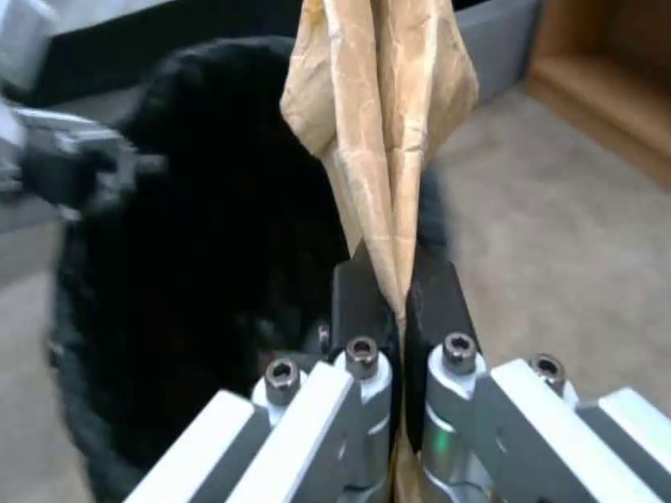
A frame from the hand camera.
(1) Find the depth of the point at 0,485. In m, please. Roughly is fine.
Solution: The depth is 0.47 metres.
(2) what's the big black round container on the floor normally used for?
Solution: holding trash
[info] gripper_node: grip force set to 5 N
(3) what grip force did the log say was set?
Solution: 5 N
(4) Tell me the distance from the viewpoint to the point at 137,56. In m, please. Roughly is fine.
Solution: Close to 0.64 metres.
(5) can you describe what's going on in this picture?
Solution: a gripper is pinching a piece of crumpled brown paper between its two black fingertips. behind it is a dark, black-lined bin standing on a beige floor. there's also a brown wooden-looking piece in the upper right corner.
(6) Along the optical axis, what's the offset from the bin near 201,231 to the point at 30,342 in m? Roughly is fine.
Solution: 0.21 metres behind.
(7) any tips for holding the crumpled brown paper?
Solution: keep a firm but gentle pinch on it so it doesn't slip or tear.
